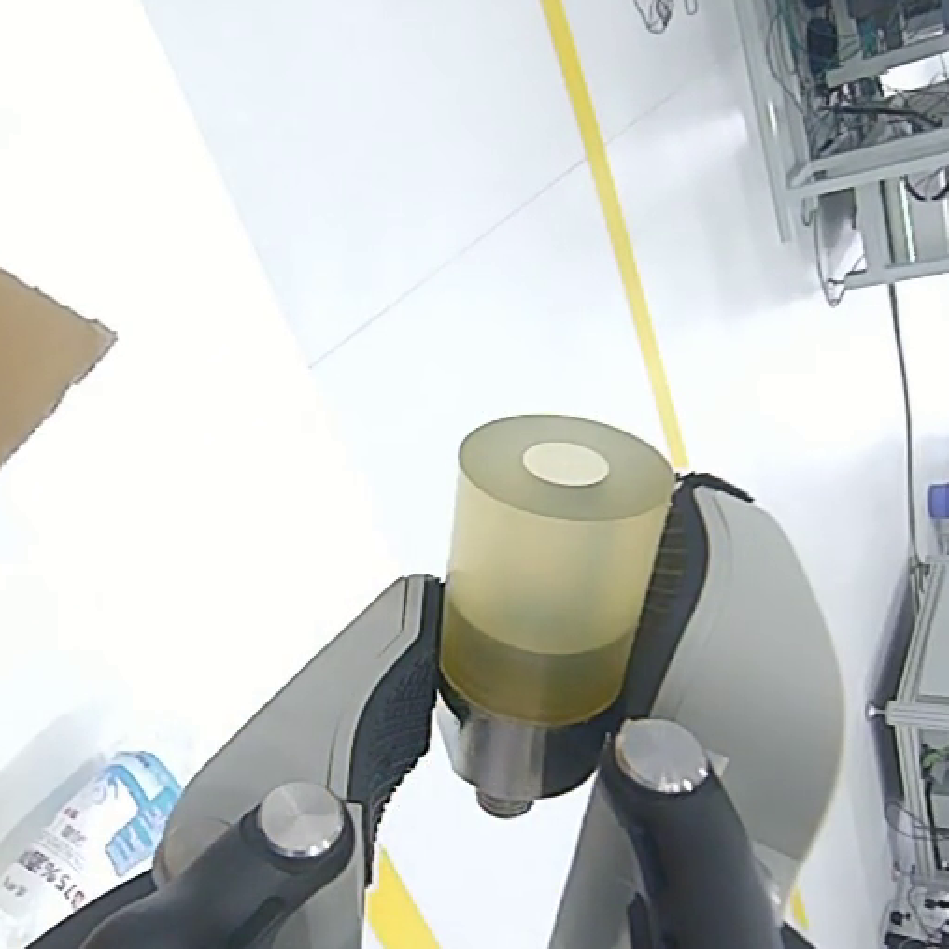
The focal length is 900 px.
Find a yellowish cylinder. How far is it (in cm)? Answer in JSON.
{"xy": [563, 503], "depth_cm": 10.0}
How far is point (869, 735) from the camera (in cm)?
397.7
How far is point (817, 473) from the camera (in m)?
3.44
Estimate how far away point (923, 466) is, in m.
4.74
